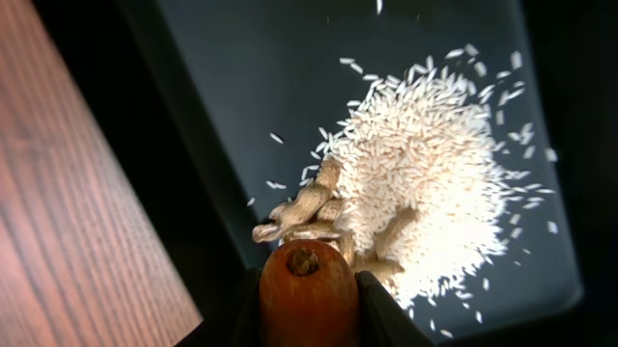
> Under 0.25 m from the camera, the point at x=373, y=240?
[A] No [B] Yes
B
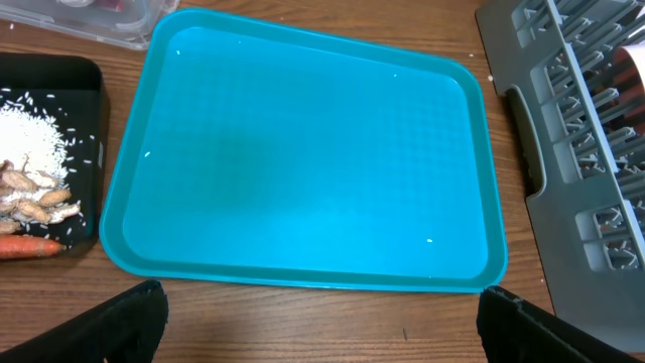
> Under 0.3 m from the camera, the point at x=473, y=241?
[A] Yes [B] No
B
